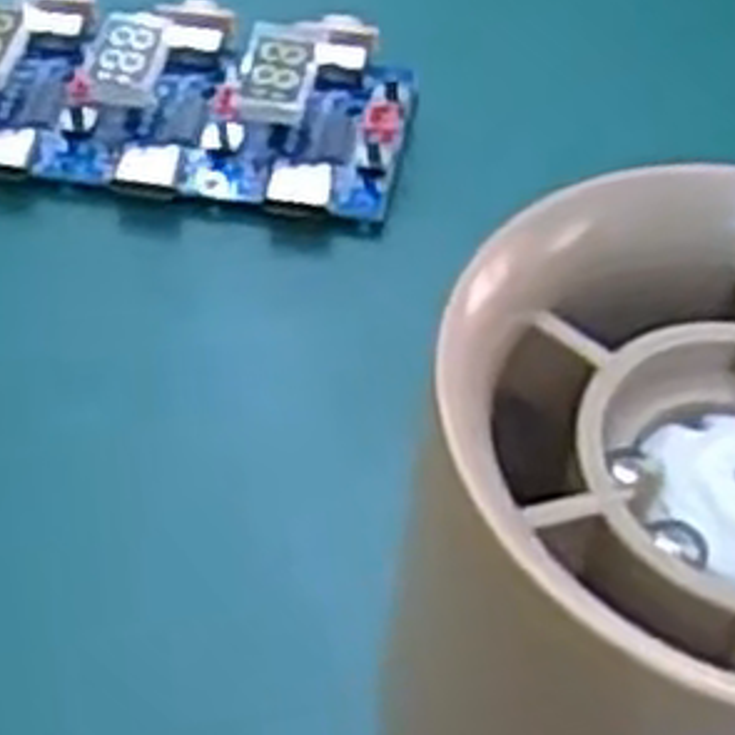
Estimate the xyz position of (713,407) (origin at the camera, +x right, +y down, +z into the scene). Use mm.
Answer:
(32, 4, 164)

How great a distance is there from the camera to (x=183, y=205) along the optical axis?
242 millimetres

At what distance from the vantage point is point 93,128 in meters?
0.246

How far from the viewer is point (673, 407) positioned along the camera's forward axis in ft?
0.537

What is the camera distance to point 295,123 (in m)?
0.242

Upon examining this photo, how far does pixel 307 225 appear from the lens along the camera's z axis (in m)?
0.239

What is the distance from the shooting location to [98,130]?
0.246 m

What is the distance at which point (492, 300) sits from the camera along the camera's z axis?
15.8 cm

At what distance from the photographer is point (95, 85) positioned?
24.2 cm

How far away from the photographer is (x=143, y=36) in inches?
9.66
